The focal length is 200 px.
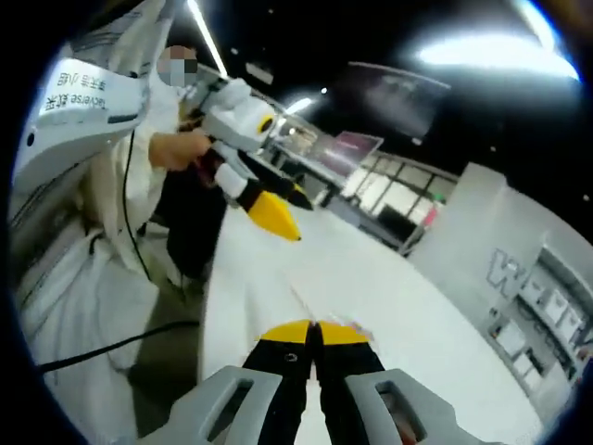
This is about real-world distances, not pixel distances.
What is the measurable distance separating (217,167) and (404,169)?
491.0 centimetres

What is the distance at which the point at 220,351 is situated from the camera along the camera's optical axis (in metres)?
0.097

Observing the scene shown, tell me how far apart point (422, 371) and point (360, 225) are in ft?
7.711

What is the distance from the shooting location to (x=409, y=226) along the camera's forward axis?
3.332 metres

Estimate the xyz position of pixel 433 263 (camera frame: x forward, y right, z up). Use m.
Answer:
(2.410, 1.800, -0.475)

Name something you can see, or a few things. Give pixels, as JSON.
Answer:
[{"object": "person", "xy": [112, 213]}]

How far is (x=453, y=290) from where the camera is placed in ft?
6.732

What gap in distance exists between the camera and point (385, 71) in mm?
654

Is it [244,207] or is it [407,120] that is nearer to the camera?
[244,207]

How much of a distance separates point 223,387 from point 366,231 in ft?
8.557

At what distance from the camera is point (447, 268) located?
2226 millimetres

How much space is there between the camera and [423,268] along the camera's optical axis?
250.4 centimetres

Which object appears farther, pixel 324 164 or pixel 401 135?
pixel 324 164

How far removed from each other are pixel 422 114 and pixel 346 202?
211.7 centimetres

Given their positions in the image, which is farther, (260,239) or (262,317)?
(260,239)

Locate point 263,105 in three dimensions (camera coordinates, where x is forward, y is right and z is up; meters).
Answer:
(0.198, -0.054, 0.152)

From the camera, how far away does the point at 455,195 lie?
7.804 ft

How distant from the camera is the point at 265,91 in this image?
15.373ft
